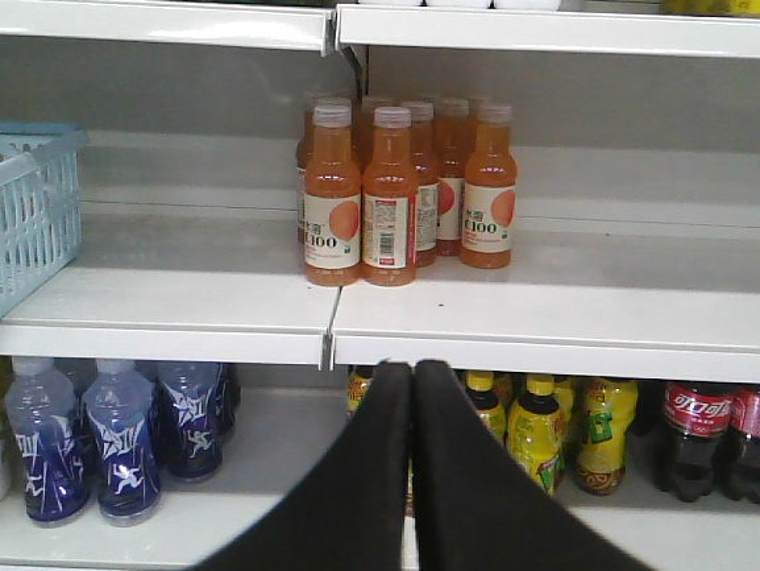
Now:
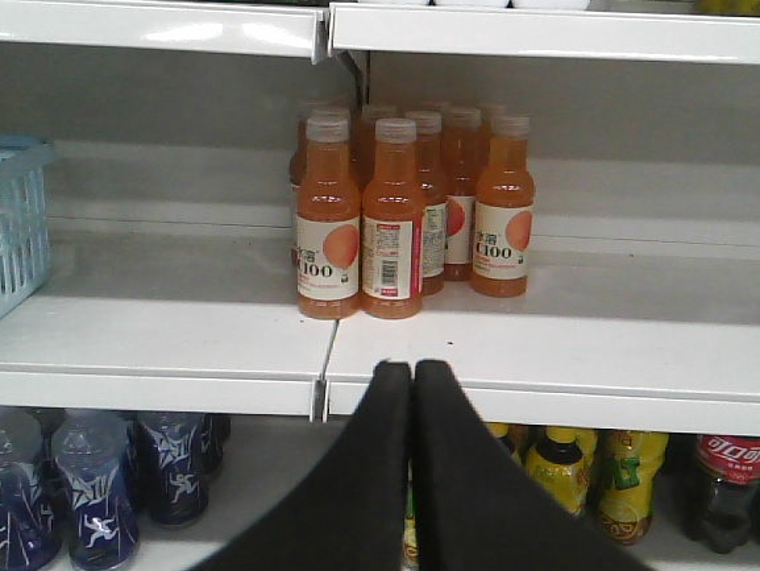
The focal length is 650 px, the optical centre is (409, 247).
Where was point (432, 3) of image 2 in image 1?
[424, 4]
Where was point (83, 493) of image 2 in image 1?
[113, 444]
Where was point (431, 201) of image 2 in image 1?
[424, 181]
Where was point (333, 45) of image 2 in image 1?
[340, 40]
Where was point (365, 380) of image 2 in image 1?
[367, 335]
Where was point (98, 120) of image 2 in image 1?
[120, 111]
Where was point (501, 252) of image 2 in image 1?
[487, 228]
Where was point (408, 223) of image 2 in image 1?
[404, 199]
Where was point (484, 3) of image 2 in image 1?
[469, 4]
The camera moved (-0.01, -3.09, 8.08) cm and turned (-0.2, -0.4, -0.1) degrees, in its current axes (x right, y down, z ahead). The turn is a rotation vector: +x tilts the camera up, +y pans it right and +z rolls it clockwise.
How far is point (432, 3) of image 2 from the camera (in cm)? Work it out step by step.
Match in image 1: (424, 4)
Lens distortion: small
Without the rotation = (424, 4) rotated by (0.2, 0.4, 0.1) degrees = (429, 1)
Parallax in x = 429 - 432 = -3 px, too small to triangulate
Depth ≈ 55.2 cm
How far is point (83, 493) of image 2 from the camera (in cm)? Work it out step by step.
Match in image 1: (113, 444)
Lens distortion: small
Without the rotation = (113, 444) rotated by (0.2, 0.4, 0.1) degrees = (118, 440)
Parallax in y = 440 - 493 = -53 px
Pixels from centre = 440 - 247 = 193 px
Depth = (focal length · move down - pixels from centre · move ahead) / parallax = (650 · (-3.09) - 193 · 8.08) / (-53) = (-2008.5 - 1559.44) / (-53) = -3567.94 / (-53) = 67.3 cm
